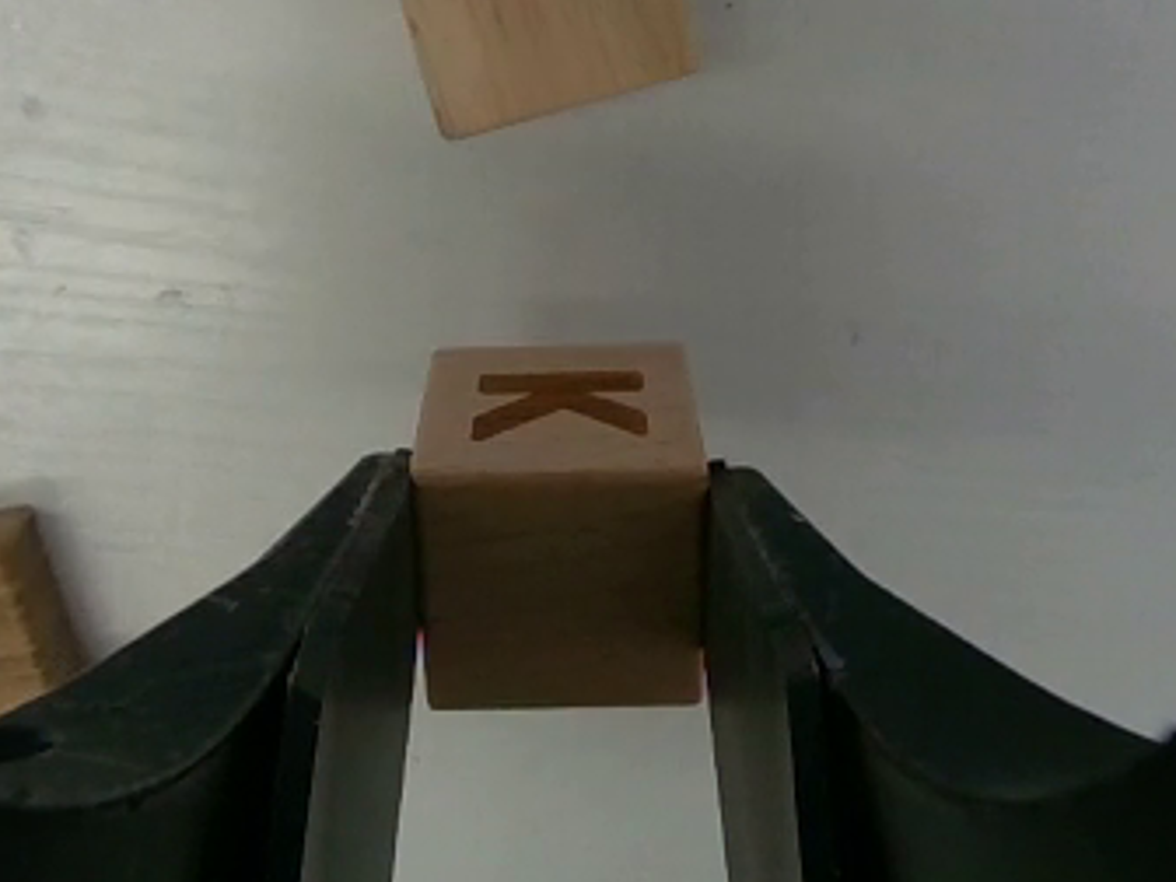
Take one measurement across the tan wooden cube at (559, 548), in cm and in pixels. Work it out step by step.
True size: about 3.9 cm
Opposite edges: (555, 349), (563, 706)
Apparent size = sqrt((563 - 555)^2 + (706 - 349)^2) = 357 px
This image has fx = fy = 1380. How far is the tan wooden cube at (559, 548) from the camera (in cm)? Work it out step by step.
Depth = focal length * true size / apparent size = 1380 * 3.9 / 357 = 15.1 cm
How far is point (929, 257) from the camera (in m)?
0.195
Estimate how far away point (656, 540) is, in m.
0.137
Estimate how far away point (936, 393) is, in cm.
20.3
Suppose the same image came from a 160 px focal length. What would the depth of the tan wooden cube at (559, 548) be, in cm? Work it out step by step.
Depth = focal length * true size / apparent size = 160 * 3.9 / 357 = 1.7 cm
